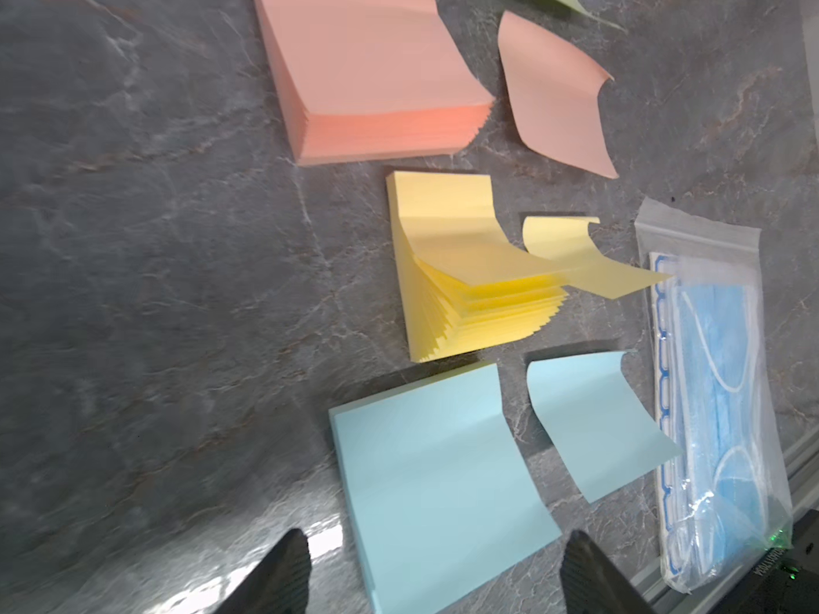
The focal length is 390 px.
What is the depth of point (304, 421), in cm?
14.8
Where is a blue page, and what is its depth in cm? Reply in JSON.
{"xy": [449, 515], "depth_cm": 15.4}
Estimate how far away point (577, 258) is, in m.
0.213
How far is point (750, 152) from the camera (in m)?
0.336
